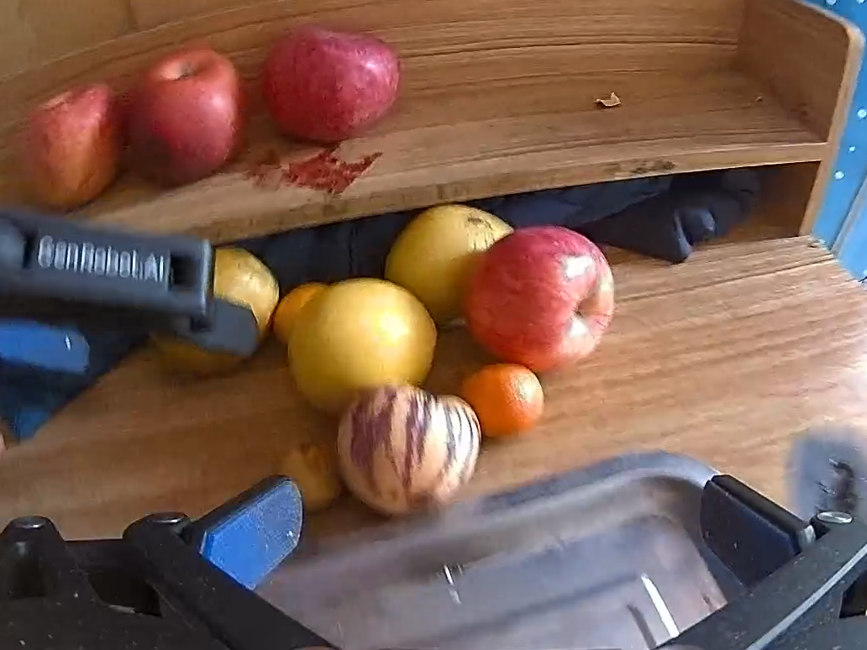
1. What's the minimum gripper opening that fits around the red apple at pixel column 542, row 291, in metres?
0.061m
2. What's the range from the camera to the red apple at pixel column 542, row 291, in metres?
0.243m
